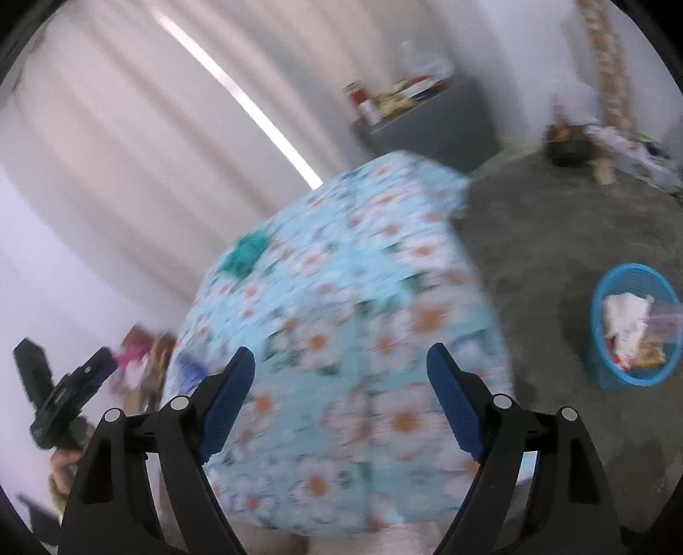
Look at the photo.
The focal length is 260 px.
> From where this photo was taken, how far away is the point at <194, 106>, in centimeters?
Roughly 88.0 cm from the viewpoint.
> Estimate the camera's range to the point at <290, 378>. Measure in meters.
Maybe 0.294 m.
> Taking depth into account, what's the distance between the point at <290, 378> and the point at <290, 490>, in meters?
approx 0.133 m
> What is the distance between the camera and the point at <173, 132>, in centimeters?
It's about 93.6 cm away.
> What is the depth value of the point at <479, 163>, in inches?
40.1 in from the camera.
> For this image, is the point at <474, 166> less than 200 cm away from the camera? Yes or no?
yes
